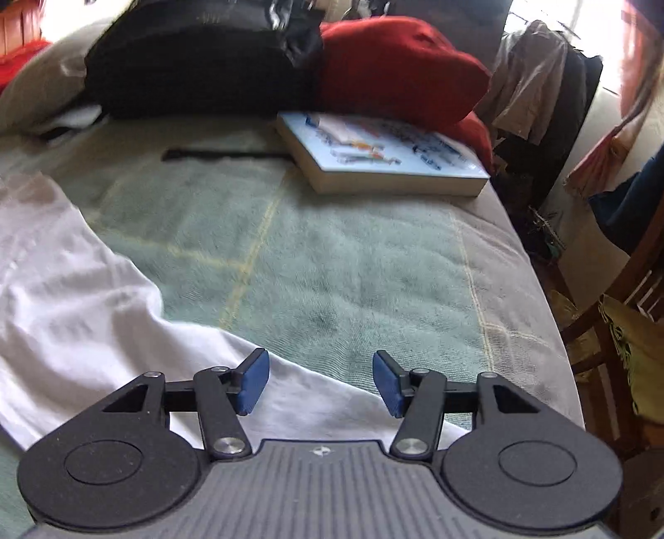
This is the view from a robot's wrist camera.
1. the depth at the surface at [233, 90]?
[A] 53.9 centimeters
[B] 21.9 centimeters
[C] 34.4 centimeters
[C] 34.4 centimeters
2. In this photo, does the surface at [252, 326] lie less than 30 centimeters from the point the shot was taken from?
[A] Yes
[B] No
[A] Yes
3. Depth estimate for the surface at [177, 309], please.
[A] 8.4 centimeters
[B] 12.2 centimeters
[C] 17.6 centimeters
[C] 17.6 centimeters
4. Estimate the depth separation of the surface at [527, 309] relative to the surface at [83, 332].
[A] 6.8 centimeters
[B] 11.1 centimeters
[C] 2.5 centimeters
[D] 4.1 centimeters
[B] 11.1 centimeters
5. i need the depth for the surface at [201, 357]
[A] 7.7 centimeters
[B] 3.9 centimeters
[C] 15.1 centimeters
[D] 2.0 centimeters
[C] 15.1 centimeters
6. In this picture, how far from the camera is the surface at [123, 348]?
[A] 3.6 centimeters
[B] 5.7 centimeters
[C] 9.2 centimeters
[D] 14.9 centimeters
[D] 14.9 centimeters
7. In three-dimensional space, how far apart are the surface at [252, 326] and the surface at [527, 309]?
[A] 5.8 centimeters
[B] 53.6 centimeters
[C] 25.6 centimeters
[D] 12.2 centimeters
[C] 25.6 centimeters
